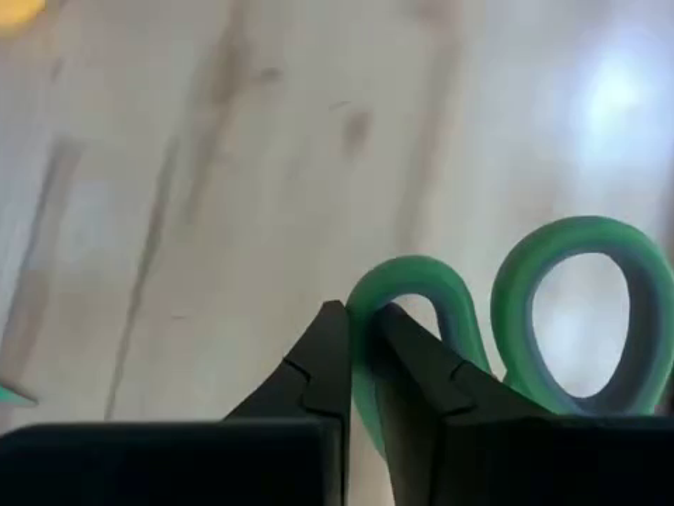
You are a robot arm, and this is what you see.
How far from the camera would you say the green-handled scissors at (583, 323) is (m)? ~0.299 m
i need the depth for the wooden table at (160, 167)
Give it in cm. ~19.7 cm
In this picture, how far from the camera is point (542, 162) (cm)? ~28.1 cm
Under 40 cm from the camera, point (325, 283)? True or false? true
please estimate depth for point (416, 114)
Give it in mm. ~245 mm
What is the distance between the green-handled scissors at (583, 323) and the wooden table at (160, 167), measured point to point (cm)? ~26.9 cm
